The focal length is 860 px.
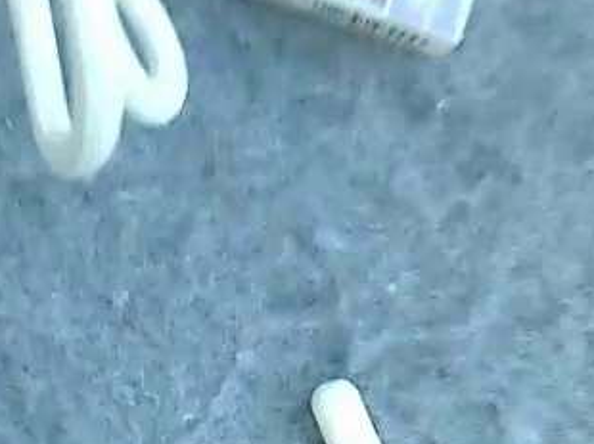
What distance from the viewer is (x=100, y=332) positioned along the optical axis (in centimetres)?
19.6

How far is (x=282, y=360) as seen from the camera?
199 mm

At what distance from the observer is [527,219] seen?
21.1 centimetres

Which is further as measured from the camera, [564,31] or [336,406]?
[564,31]

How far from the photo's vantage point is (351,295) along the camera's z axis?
0.203m

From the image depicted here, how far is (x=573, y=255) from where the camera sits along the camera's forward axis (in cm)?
21.1

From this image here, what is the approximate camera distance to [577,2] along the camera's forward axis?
220 millimetres

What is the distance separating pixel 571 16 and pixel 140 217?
4.56 inches

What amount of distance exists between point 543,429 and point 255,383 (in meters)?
0.070

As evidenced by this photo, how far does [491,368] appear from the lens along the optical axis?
205 mm

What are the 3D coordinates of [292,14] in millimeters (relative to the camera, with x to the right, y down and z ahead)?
(-1, -49, 211)

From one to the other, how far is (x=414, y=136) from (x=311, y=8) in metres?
0.038

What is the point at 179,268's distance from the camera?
200 mm

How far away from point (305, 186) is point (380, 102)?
0.027 metres

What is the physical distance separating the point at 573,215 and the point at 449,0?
0.059 m

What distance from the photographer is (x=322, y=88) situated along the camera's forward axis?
0.210m

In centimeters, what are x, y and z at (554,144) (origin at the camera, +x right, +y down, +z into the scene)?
(6.3, -1.9, 21.4)

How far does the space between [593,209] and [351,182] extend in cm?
6.0

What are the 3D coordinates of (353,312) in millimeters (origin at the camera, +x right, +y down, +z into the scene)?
(13, 21, 203)
